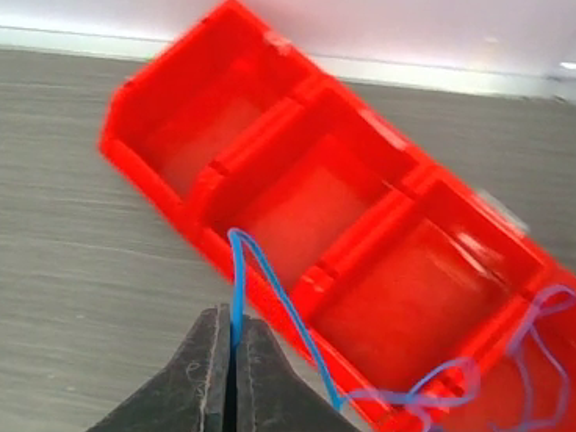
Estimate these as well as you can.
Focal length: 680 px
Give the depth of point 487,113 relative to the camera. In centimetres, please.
Around 64.9cm.
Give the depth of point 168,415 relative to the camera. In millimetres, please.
Around 85mm.
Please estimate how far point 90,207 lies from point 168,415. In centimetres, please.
Around 57.6cm.
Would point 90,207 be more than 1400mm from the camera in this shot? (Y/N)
N.
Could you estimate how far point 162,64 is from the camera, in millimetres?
Around 596mm.
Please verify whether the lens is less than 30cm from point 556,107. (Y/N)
N.
